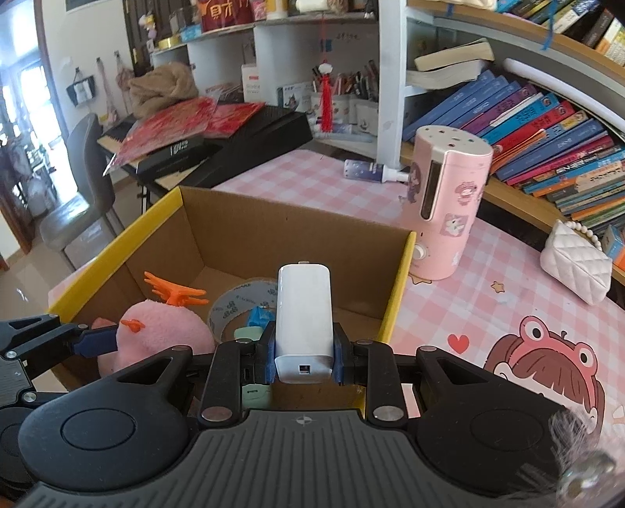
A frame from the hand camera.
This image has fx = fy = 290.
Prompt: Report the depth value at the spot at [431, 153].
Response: 23.3 centimeters

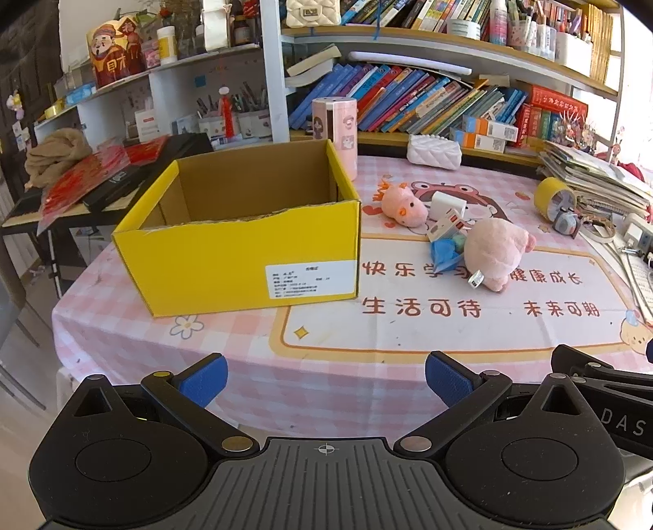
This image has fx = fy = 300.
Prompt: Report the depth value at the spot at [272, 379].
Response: 28.2 centimeters

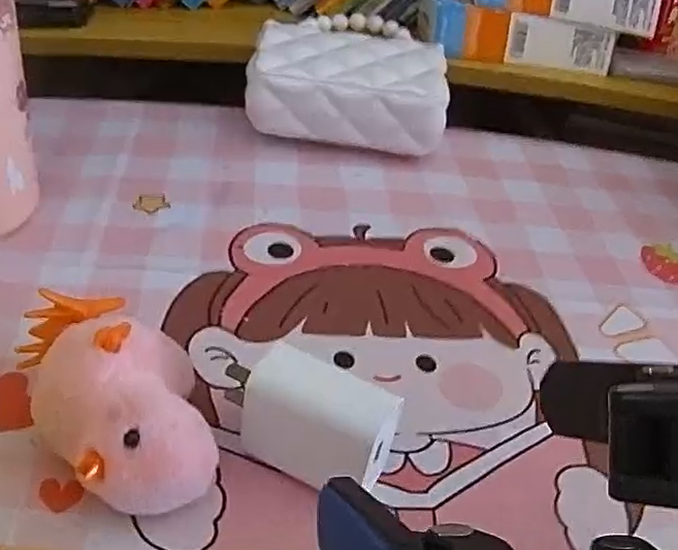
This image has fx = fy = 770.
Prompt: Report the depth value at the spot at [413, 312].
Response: 37.1 centimeters

